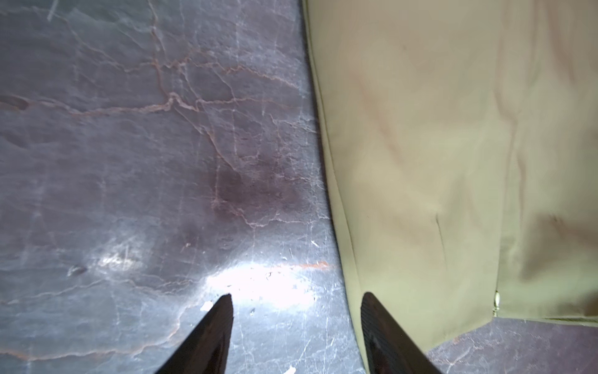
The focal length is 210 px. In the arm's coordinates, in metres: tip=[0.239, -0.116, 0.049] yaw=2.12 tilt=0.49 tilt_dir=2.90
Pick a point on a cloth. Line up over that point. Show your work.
Cloth: at (457, 88)
Where the gripper would land: (270, 261)
Error right in the picture ≈ 0.148 m
Error up in the picture ≈ 0.110 m
Picture right, in the arm's axes = (cos(yaw), sin(yaw)) = (cos(2.12), sin(2.12)) = (-0.522, 0.853)
Picture up, in the arm's axes = (-sin(yaw), cos(yaw)) = (-0.853, -0.522)
Move = error right × picture right + error up × picture up = 0.148 × (-0.522, 0.853) + 0.110 × (-0.853, -0.522) = (-0.171, 0.069) m
Target = tip + move = (0.239, -0.116) + (-0.171, 0.069) = (0.068, -0.047) m
Distance to move = √((-0.171)² + 0.069²) = 0.184 m
Lined up to begin with (within 0.02 m)? 0.184 ≥ 0.02, so no
